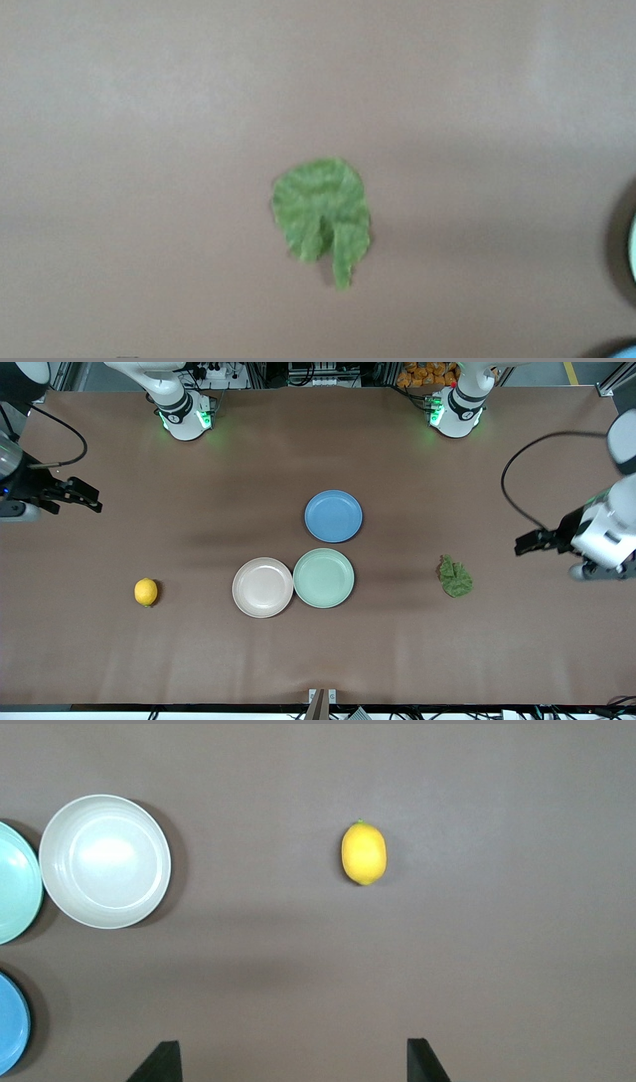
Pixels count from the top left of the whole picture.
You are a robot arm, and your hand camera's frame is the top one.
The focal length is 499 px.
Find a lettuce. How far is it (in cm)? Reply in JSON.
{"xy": [323, 215], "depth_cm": 54.2}
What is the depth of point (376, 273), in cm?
56.1
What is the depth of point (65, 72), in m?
0.518
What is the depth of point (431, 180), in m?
0.546
